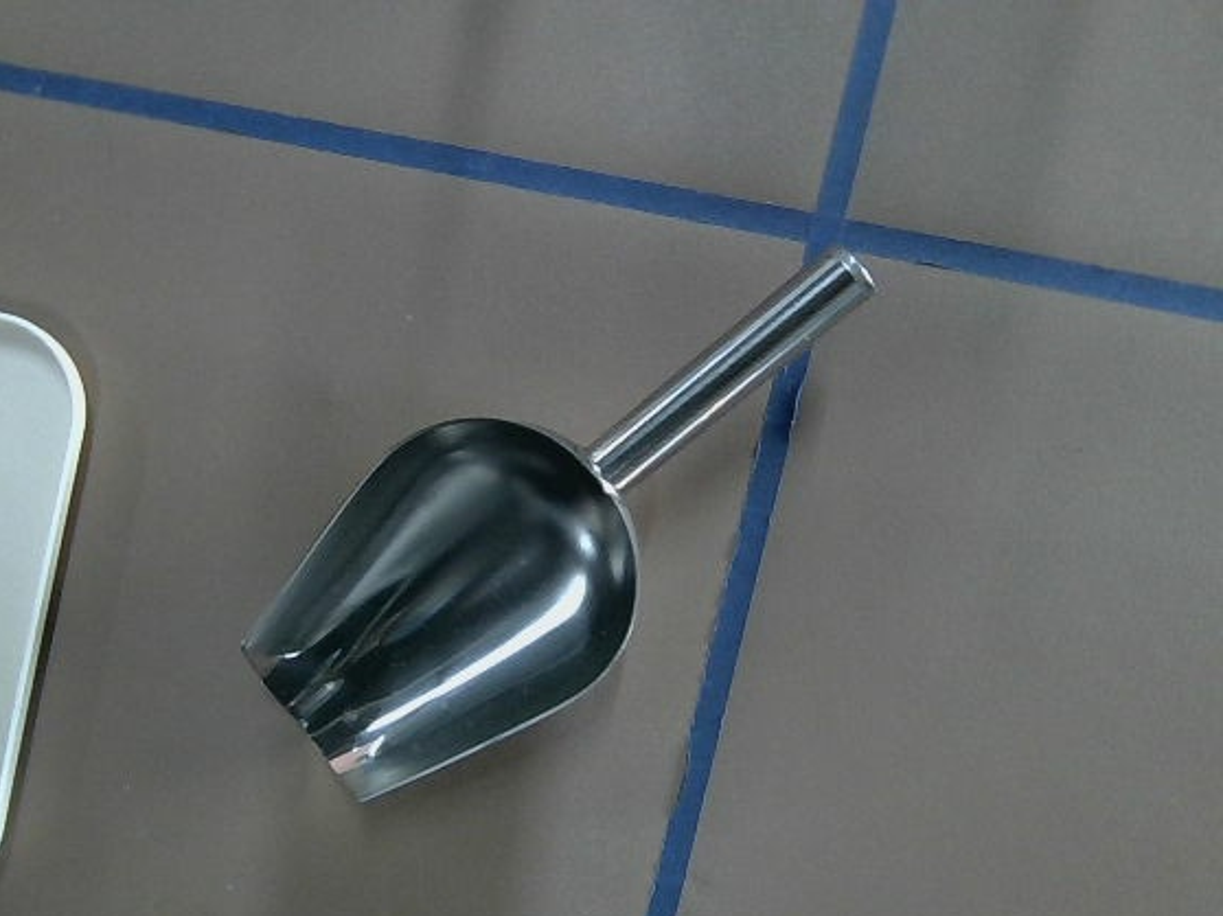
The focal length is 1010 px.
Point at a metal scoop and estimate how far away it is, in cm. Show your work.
Location: (465, 597)
Opposite edges: (301, 722), (862, 268)
Span in pixels = sqrt((862 - 301)**2 + (722 - 268)**2) = 722 px
Real span ~ 23.6 cm
Distance = focal length * real span / span in pixels = 1010 * 23.6 / 722 = 33.0 cm
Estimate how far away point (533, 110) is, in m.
0.351
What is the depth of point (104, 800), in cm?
38.1
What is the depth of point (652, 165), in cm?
34.7
